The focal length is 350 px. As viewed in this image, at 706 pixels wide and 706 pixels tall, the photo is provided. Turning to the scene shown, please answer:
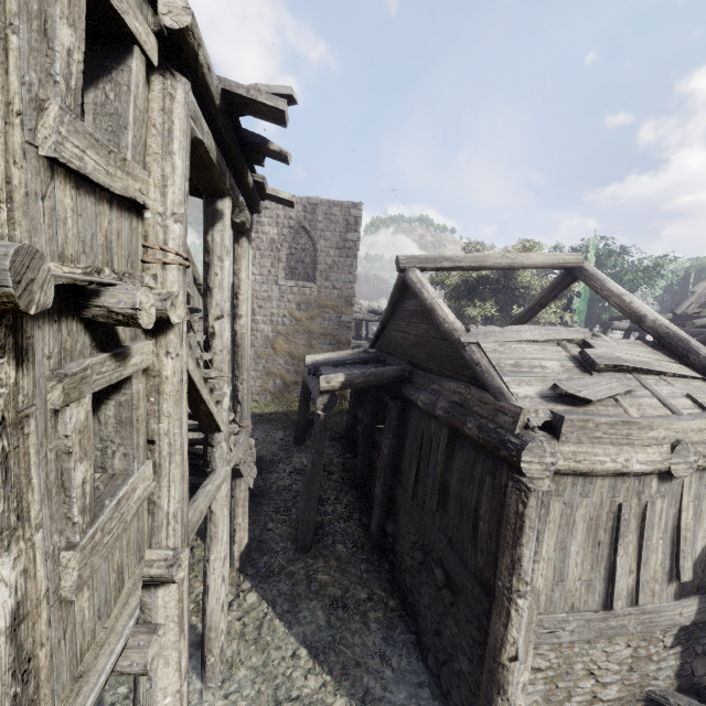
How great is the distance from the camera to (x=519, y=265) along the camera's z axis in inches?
365

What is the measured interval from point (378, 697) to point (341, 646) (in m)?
1.12

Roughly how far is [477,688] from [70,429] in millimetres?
6521

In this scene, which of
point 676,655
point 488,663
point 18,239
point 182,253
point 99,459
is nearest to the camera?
point 18,239

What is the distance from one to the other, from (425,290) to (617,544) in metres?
5.58

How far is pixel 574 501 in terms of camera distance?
508 cm

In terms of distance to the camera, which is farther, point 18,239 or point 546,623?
point 546,623

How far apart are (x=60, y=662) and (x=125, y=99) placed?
4.29 metres

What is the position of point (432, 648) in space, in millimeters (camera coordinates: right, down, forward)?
(1490, 5499, 6578)

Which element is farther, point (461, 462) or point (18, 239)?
point (461, 462)

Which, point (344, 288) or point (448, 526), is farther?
point (344, 288)

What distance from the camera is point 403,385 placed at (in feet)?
30.5

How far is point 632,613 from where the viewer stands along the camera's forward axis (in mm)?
5340

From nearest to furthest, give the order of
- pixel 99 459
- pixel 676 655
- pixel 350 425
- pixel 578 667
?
pixel 99 459 → pixel 578 667 → pixel 676 655 → pixel 350 425

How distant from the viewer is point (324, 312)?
18.5 metres

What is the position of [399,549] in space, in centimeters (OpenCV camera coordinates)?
(113, 473, 848)

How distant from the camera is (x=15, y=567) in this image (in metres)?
1.87

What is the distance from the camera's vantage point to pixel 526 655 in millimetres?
4691

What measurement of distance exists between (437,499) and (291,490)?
6172 mm

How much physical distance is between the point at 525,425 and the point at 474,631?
337 centimetres

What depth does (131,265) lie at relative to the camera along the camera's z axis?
11.0 feet

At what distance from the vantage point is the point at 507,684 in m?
4.68

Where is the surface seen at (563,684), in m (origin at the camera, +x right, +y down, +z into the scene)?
(3.11, 4.91, 5.23)
